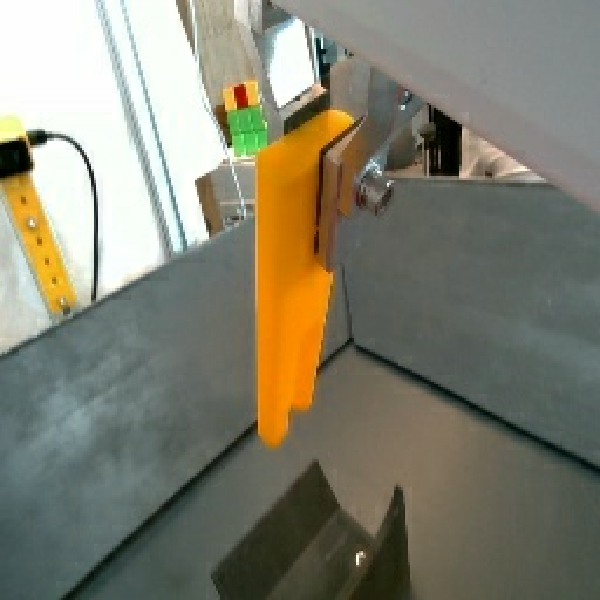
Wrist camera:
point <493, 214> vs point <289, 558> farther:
point <493, 214>
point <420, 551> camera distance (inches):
12.1
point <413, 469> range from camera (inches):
14.5
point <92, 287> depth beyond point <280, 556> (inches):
8.7
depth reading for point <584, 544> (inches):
11.2
